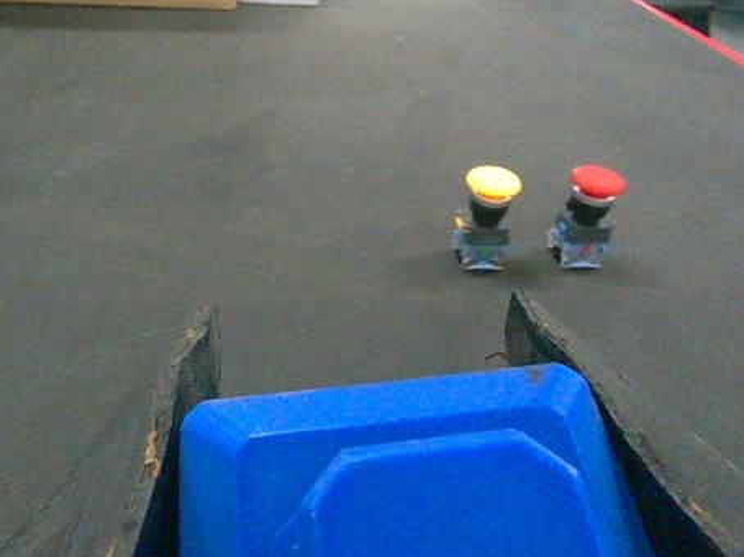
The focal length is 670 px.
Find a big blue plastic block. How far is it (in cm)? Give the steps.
Location: (490, 495)
Opposite edges: (307, 495), (589, 495)
Size in the image = 589 - 307 = 282 px
True size ≈ 2.7 cm
Distance from the camera = focal length × true size / size in the image = 670 × 2.7 / 282 = 6.4 cm
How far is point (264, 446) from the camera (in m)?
0.064
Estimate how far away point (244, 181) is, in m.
0.641
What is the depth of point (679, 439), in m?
0.070
